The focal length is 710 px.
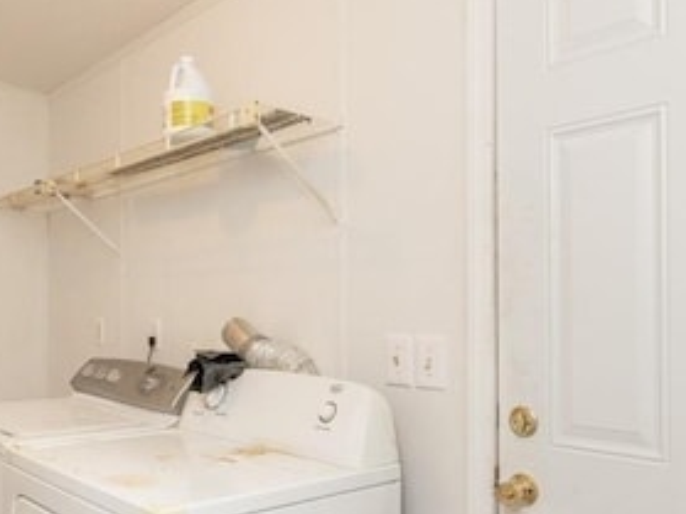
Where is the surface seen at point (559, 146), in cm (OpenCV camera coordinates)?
(43, -22, 144)

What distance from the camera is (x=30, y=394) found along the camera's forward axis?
11.3ft

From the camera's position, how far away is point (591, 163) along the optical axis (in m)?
1.39

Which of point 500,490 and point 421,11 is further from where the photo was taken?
point 421,11

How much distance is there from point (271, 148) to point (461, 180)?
24.9 inches

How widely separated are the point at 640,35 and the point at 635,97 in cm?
11

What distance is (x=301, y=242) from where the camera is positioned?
2.01 meters

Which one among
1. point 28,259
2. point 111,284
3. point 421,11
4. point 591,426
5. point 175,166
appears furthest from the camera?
point 28,259

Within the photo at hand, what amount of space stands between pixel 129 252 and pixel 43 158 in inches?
43.5

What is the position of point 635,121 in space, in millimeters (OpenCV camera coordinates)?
(537, -244, 1335)

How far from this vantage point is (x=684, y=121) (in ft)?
4.15

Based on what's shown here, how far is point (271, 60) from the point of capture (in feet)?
7.12

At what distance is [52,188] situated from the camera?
278 cm

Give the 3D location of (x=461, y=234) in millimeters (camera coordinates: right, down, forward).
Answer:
(261, -45, 1589)

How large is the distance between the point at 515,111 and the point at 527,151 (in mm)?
94

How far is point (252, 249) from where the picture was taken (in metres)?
2.18

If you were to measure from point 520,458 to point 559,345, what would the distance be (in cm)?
25

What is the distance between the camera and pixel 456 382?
1.57 metres

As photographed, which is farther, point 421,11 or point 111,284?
point 111,284

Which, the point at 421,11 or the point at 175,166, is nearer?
the point at 421,11

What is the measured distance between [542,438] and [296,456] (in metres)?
0.56

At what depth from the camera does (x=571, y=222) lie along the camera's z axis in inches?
55.8

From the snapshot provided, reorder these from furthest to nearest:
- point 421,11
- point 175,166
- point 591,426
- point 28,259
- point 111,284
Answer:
point 28,259
point 111,284
point 175,166
point 421,11
point 591,426
